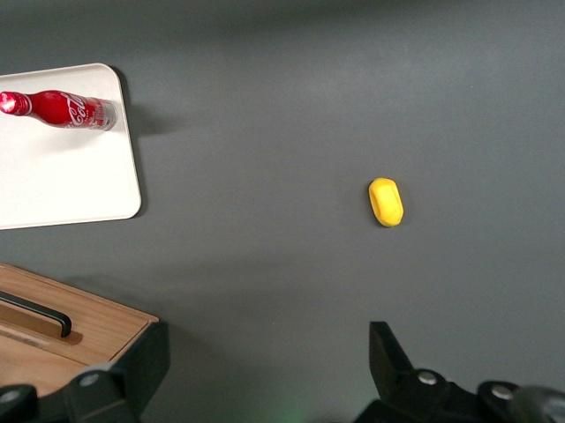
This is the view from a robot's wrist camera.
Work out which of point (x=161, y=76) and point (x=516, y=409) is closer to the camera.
Point (x=516, y=409)
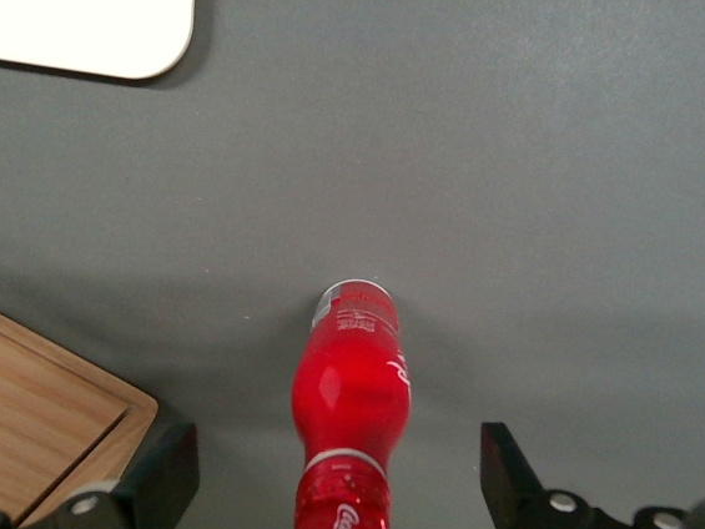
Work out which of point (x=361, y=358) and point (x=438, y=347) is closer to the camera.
Point (x=361, y=358)
